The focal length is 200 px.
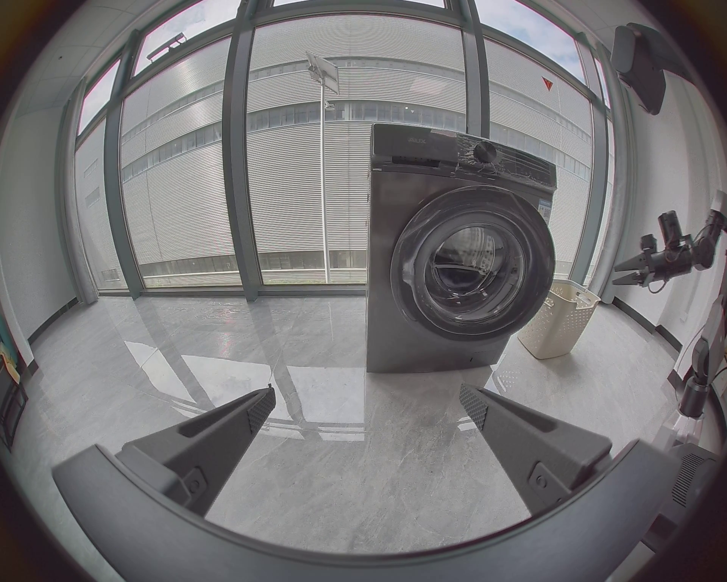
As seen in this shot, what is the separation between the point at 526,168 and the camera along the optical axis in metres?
0.393

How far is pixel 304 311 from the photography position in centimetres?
117.2

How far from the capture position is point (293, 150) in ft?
3.284

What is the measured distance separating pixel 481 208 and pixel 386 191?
26.9 centimetres

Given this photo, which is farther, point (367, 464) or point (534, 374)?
point (534, 374)

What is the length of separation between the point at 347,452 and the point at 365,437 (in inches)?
2.92

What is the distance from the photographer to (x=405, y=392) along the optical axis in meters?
0.679

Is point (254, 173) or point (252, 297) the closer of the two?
point (254, 173)

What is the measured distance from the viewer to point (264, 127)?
913 millimetres

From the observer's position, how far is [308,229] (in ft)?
4.045

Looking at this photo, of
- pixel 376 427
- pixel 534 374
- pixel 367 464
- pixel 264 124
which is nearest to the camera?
pixel 367 464

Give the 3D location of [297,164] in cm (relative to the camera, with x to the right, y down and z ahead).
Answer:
(-39.7, -76.7, 104.3)

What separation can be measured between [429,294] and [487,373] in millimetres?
500

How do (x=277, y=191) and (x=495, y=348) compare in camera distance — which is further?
(x=277, y=191)

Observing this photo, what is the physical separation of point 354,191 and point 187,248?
4.452 ft

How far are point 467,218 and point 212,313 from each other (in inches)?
58.37

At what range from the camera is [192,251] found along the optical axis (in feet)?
4.037

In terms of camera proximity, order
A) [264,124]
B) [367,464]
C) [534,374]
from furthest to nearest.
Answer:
[264,124]
[534,374]
[367,464]

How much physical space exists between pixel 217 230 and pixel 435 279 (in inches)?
56.80

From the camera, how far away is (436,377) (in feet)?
2.407

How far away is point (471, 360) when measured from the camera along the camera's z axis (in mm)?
723

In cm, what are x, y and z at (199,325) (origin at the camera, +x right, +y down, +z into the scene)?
(-100.8, 21.9, 99.1)

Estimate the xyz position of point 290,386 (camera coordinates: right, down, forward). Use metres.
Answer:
(-0.278, 0.372, 0.690)
